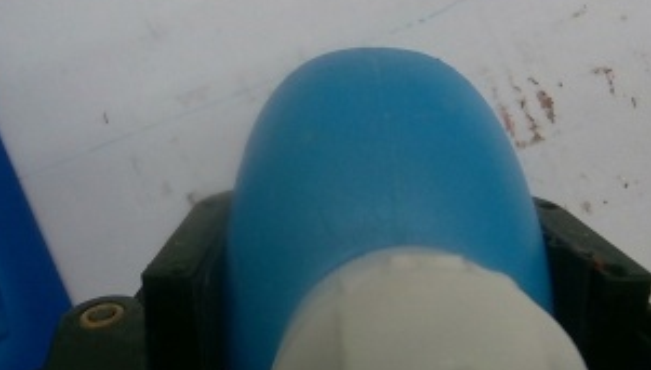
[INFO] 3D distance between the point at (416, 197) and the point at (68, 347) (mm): 53
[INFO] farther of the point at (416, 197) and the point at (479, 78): point at (479, 78)
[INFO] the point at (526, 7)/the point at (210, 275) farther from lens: point at (526, 7)
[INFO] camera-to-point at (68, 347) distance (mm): 61
